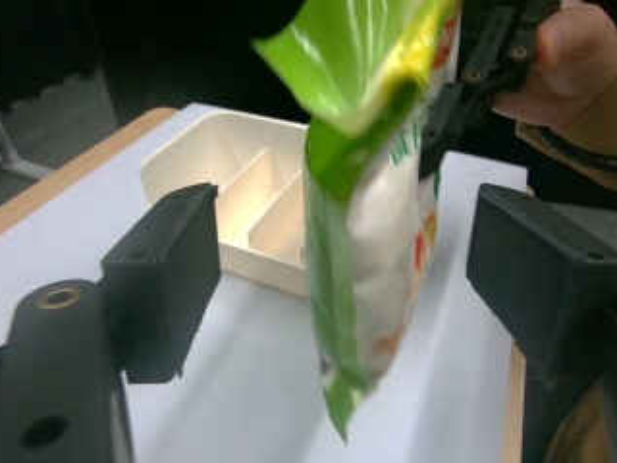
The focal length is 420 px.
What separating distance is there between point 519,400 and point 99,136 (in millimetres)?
1982

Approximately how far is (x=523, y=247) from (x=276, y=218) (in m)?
0.313

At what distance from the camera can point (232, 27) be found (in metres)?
1.203

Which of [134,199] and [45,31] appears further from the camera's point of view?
[45,31]

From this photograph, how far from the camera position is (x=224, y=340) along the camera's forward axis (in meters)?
0.342

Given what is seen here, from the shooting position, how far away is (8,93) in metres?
2.031

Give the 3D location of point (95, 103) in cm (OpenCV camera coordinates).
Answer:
(-108.3, -65.3, 213.1)

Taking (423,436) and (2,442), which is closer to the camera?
(2,442)

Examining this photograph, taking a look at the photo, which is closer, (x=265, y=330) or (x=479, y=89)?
(x=479, y=89)

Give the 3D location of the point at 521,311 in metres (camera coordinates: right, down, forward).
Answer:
(0.045, 0.017, 0.087)

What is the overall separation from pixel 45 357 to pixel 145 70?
147.8 cm

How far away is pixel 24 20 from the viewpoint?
6.563 ft

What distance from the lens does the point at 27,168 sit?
1614mm

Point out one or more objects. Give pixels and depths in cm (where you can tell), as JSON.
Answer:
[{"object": "snack bag", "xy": [373, 222]}, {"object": "tray", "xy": [228, 164], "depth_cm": 46.7}, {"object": "white sheet", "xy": [54, 232], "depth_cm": 44.6}]

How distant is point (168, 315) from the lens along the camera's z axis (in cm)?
7.9

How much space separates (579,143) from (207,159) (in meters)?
0.341

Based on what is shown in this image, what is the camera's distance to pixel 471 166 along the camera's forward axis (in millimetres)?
533

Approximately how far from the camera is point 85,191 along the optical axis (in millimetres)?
501
